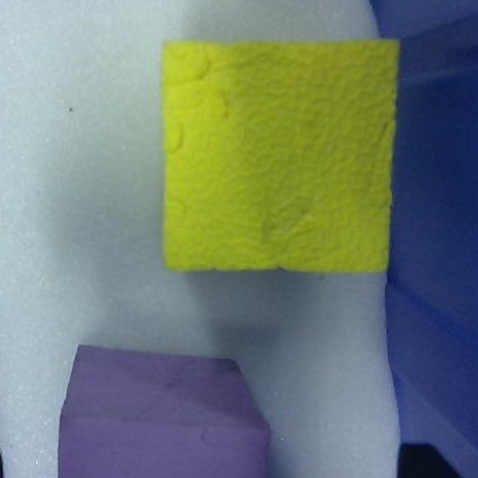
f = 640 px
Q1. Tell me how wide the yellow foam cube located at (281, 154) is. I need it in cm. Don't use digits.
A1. Six centimetres.

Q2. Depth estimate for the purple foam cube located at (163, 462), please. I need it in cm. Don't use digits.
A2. Eighteen centimetres.

